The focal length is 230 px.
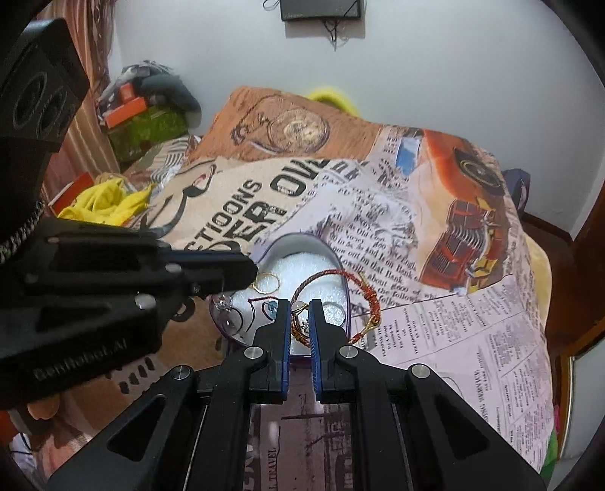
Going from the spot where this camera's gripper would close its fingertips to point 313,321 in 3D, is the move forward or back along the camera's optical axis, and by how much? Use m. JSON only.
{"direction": "back", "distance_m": 0.027}

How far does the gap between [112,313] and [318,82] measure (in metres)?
1.35

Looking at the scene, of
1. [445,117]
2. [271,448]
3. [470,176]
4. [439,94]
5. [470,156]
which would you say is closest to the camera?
[271,448]

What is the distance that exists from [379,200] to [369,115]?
111.1cm

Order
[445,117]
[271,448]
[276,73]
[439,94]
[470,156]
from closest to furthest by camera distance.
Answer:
[271,448] → [470,156] → [439,94] → [445,117] → [276,73]

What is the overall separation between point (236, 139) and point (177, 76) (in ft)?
4.28

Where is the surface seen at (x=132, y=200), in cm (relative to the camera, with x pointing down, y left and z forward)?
(-12.1, 39.9, 46.7)

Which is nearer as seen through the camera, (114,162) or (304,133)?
(304,133)

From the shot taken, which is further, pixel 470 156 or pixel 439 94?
pixel 439 94

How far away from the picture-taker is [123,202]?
0.46m

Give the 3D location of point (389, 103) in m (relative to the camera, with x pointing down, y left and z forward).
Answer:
(-0.766, -0.495, 0.976)

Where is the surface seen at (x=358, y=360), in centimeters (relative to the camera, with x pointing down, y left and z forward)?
(4.0, -2.3, 7.5)

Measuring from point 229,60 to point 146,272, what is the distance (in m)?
1.51

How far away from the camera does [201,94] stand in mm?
1235

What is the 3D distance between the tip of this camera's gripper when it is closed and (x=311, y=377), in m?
0.06

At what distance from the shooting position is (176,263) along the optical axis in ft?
0.32

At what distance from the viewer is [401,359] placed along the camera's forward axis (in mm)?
142

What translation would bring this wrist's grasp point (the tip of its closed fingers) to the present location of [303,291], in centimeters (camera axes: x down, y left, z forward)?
(-0.7, -0.5, 3.8)

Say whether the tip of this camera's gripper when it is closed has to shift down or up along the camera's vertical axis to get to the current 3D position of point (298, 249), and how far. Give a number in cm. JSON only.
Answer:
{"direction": "up", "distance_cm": 3.7}

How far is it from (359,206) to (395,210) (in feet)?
0.15

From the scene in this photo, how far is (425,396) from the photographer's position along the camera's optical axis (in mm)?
53

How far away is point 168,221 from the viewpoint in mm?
228

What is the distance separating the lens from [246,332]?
0.15 metres

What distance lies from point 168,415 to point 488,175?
61.3 centimetres

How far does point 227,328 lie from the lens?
0.15 meters

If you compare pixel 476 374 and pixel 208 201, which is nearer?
pixel 476 374

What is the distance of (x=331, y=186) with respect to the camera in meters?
0.25
